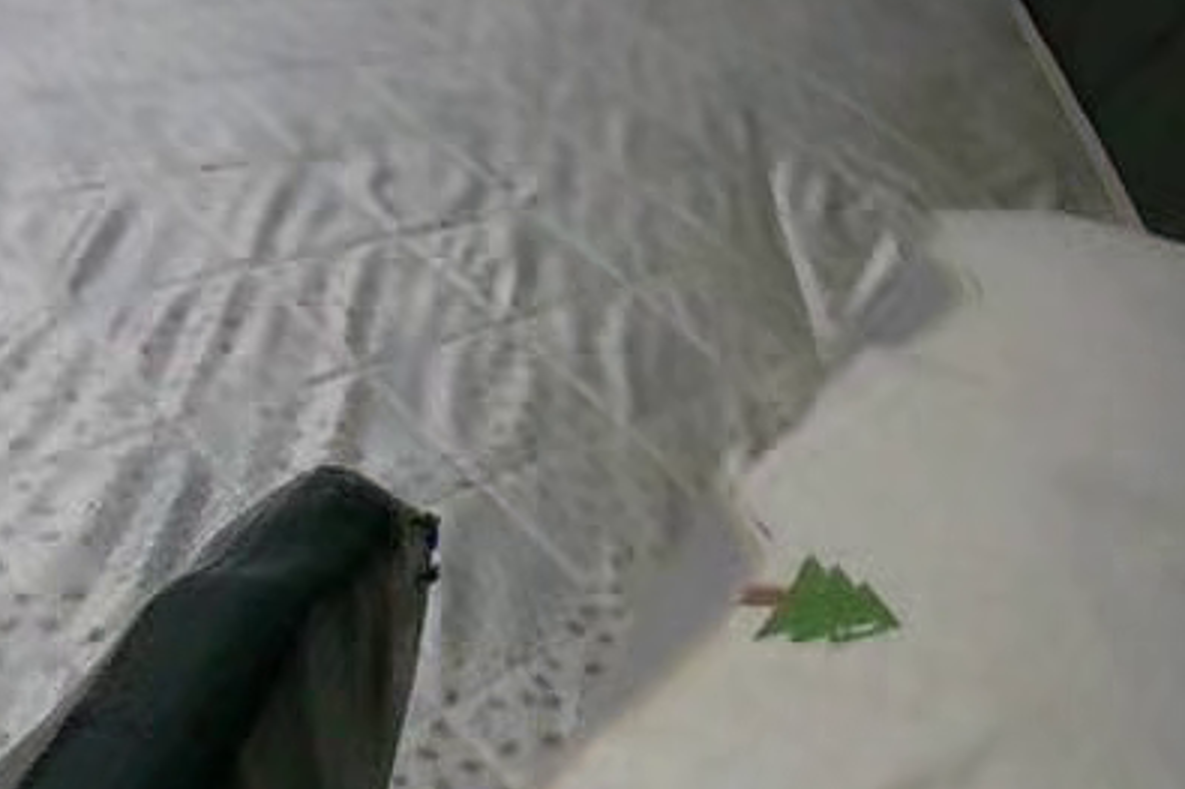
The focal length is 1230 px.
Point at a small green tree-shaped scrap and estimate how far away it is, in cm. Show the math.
Location: (823, 604)
Opposite edges: (739, 600), (886, 600)
Span in pixels = 886 - 739 = 147 px
True span ≈ 5.2 cm
Distance = focal length · true span / span in pixels = 1230 · 5.2 / 147 = 43.5 cm
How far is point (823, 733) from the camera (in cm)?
38.1
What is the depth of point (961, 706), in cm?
38.2
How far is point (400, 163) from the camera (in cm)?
78.2
